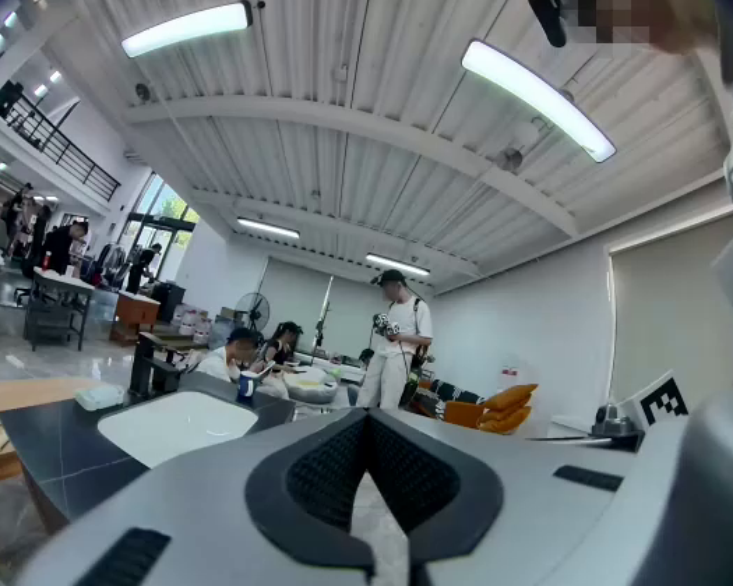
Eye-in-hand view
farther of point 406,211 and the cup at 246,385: point 406,211
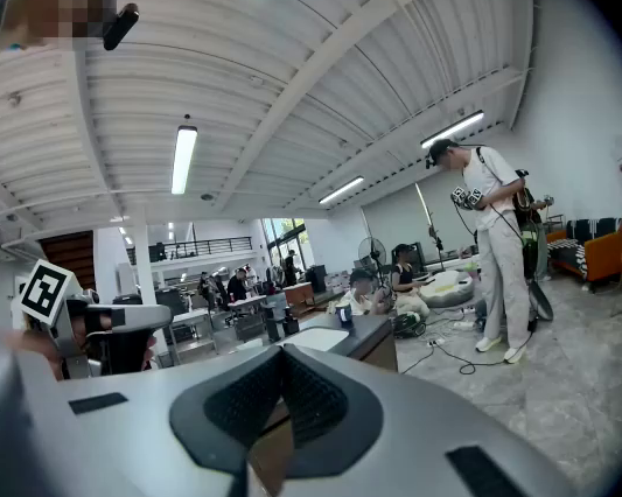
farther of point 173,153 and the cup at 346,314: point 173,153
